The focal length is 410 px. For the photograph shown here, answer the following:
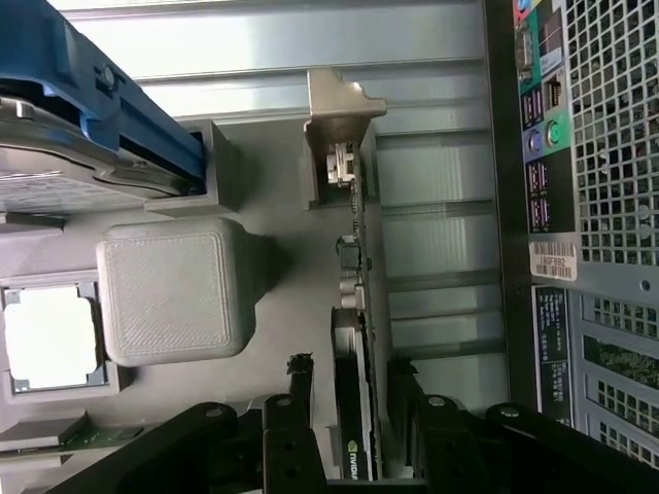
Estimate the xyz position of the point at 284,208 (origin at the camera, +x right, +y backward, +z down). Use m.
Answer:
(-0.023, -0.217, -0.023)

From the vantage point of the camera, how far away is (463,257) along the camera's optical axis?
22.5cm

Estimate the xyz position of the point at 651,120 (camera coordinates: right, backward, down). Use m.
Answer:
(0.105, -0.131, -0.043)

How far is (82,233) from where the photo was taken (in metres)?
0.210

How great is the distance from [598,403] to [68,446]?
25.1cm

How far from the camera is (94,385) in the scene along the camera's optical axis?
20.1 cm

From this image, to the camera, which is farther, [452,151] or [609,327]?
[452,151]

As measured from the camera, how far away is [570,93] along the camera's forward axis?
6.59 inches

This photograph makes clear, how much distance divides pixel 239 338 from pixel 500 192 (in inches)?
6.90

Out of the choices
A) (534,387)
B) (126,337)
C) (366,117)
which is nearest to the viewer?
(126,337)

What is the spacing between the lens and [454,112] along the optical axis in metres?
0.223

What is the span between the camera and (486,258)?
0.737ft

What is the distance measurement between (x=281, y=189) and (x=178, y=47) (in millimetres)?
98

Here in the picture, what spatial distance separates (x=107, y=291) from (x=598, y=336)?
0.197 metres

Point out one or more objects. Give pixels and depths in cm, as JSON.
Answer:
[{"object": "gpu", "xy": [359, 268], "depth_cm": 14.6}, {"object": "tray", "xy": [273, 206], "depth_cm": 21.7}]

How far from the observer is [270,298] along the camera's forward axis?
0.712 feet

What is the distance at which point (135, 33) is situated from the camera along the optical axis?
0.220m

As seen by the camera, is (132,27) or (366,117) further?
(132,27)
